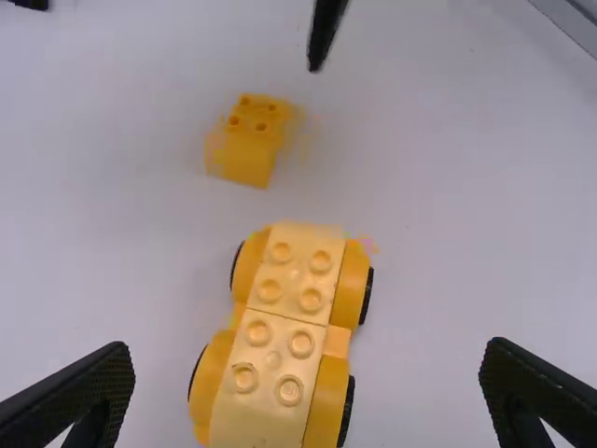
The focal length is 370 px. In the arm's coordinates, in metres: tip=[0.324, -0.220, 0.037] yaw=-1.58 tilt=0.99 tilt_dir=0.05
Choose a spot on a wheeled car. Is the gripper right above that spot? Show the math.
Wheeled car: at (279, 321)
Going straight down, the gripper lands at: (316, 378)
Gap right in the picture ≈ -0.013 m
Gap up in the picture ≈ 0.020 m
Picture right, in the arm's axes = (cos(yaw), sin(yaw)) = (cos(-1.58), sin(-1.58)) = (-0.009, -1.000)
Picture up, in the arm's axes = (-sin(yaw), cos(yaw)) = (1.000, -0.009)
Move = gap right × picture right + gap up × picture up = -0.013 × (-0.009, -1.000) + 0.020 × (1.000, -0.009) = (0.020, 0.013) m
Target = tip + move = (0.324, -0.220) + (0.020, 0.013) = (0.344, -0.207) m
Length of the move = √(0.020² + 0.013²) = 0.024 m
Lined up (within 0.02 m)? 0.024 ≥ 0.02, so no
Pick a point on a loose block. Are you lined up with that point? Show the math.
Loose block: at (247, 141)
Going straight down, the gripper lands at: (316, 378)
Gap right in the picture ≈ -0.037 m
Gap up in the picture ≈ 0.124 m
Picture right, in the arm's axes = (cos(yaw), sin(yaw)) = (cos(-1.58), sin(-1.58)) = (-0.009, -1.000)
Picture up, in the arm's axes = (-sin(yaw), cos(yaw)) = (1.000, -0.009)
Move = gap right × picture right + gap up × picture up = -0.037 × (-0.009, -1.000) + 0.124 × (1.000, -0.009) = (0.124, 0.036) m
Target = tip + move = (0.324, -0.220) + (0.124, 0.036) = (0.448, -0.184) m
Length of the move = √(0.124² + 0.036²) = 0.129 m
Lined up (within 0.02 m)? 0.129 ≥ 0.02, so no
